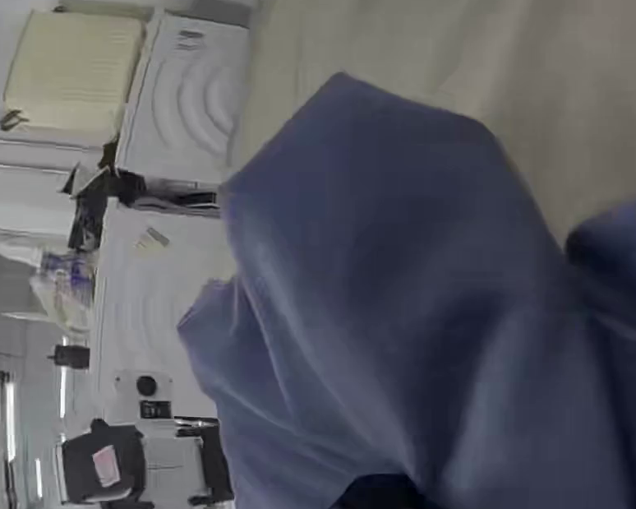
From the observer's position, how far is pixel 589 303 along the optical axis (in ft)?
0.25

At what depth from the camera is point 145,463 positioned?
24.5cm

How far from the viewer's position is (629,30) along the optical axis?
6.8 centimetres

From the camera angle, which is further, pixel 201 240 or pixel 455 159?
pixel 201 240

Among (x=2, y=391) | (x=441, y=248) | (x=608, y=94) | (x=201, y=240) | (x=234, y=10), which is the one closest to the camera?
(x=608, y=94)

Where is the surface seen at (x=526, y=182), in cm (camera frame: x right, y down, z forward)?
(4.6, -1.7, 9.7)

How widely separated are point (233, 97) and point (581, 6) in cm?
142.0

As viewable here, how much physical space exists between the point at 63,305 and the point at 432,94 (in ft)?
4.97

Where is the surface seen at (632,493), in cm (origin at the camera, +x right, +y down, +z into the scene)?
(5.2, 4.1, 6.0)

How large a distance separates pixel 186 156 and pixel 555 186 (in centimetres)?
134.6

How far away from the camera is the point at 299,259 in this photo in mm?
109

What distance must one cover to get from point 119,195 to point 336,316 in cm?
136.5

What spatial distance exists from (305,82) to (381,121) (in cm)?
26.6

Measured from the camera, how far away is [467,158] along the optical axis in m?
0.10

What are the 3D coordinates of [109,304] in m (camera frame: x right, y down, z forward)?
(-0.579, 0.130, 1.218)

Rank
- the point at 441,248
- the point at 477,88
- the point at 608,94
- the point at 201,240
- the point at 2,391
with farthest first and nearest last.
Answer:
the point at 2,391, the point at 201,240, the point at 477,88, the point at 441,248, the point at 608,94

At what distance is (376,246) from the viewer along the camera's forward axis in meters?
0.10

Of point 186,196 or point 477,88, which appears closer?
point 477,88

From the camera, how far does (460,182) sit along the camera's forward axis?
0.326 ft

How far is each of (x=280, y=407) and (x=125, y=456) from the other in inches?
6.75

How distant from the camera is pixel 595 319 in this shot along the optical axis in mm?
73

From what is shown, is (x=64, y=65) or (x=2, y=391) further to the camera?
(x=2, y=391)

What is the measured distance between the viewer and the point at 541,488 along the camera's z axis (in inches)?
2.65
